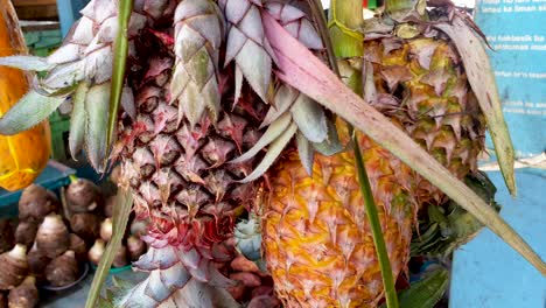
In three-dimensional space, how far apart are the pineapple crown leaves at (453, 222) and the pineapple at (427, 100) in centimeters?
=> That's roughly 17 cm.
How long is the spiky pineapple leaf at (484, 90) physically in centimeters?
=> Around 18 cm, longest side.
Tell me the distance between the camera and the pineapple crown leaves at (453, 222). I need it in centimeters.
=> Roughly 89 cm from the viewpoint.
